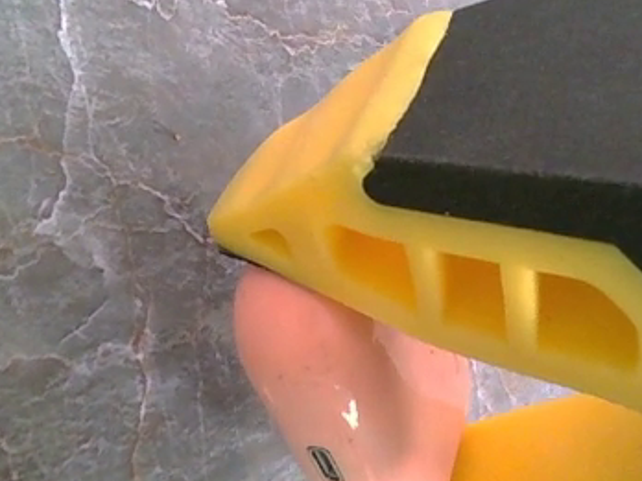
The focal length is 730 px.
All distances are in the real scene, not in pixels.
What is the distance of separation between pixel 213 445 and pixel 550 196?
0.089m

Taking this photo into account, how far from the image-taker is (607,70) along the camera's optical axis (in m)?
0.070

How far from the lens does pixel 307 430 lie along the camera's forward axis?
0.339 ft

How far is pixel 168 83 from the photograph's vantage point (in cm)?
13.4

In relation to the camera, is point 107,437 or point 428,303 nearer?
point 428,303

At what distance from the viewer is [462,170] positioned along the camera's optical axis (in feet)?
0.212

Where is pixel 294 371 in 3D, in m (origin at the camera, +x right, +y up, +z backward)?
(-0.004, -0.018, -0.099)

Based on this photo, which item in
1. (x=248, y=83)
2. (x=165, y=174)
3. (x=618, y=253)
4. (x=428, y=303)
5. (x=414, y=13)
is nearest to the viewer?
(x=618, y=253)

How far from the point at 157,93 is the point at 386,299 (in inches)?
2.72

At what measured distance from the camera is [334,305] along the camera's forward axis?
96 millimetres

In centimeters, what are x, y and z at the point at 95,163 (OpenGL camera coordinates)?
(-3.6, 1.2, -11.8)

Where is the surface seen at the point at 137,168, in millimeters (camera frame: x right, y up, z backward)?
(-31, 12, -125)

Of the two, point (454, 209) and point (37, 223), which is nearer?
point (454, 209)

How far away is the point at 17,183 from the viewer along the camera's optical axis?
10.6 cm

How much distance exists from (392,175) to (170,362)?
2.70 inches

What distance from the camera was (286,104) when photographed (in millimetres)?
164

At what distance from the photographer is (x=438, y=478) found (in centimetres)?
11.6

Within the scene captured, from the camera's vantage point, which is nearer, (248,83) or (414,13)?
(248,83)

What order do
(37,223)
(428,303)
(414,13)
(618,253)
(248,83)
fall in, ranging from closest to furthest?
(618,253), (428,303), (37,223), (248,83), (414,13)

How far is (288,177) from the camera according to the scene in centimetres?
8.4

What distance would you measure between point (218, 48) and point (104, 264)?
54 mm
